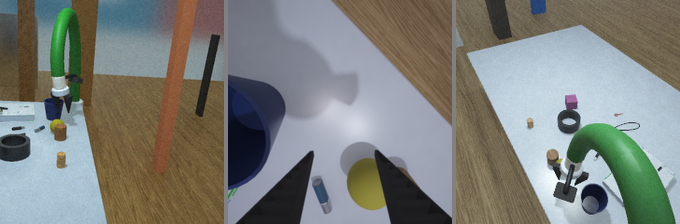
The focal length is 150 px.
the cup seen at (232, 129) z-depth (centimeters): 16
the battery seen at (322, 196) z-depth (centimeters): 20
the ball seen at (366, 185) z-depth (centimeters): 15
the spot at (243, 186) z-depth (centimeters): 20
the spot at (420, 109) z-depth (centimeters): 19
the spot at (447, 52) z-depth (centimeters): 88
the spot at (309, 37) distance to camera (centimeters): 16
